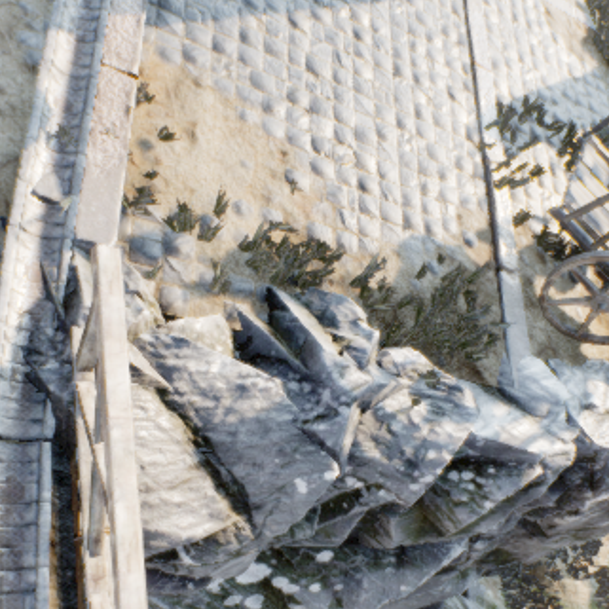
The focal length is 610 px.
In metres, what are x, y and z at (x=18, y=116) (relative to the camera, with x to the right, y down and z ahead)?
(-2.34, -1.46, 5.39)

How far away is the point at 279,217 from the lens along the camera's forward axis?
5521 millimetres

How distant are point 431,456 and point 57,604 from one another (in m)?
2.99

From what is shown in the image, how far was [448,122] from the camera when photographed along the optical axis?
7.27m

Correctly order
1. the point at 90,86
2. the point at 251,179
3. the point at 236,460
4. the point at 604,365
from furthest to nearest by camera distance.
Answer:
the point at 604,365
the point at 251,179
the point at 90,86
the point at 236,460

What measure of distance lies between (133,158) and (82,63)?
0.87 metres

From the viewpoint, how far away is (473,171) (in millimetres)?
7080

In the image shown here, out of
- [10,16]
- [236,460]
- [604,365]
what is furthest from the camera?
[604,365]

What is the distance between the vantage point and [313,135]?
618 cm

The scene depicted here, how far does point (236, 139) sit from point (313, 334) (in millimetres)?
2043

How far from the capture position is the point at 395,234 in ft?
19.9

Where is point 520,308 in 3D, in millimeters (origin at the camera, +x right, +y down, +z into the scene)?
(2243, 85, 6328)

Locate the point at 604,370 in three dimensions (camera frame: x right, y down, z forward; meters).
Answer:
(3.25, 0.75, 6.48)

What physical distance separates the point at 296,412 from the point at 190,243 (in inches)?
63.4

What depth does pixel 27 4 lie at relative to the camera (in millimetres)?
6334

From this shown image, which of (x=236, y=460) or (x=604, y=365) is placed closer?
(x=236, y=460)

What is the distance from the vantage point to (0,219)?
184 inches

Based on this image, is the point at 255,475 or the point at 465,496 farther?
the point at 465,496

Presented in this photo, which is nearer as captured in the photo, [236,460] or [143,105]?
[236,460]

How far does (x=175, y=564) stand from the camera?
3999mm

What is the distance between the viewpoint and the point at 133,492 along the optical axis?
8.51 ft

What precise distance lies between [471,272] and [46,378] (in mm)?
4250

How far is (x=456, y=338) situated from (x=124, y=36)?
3752 mm
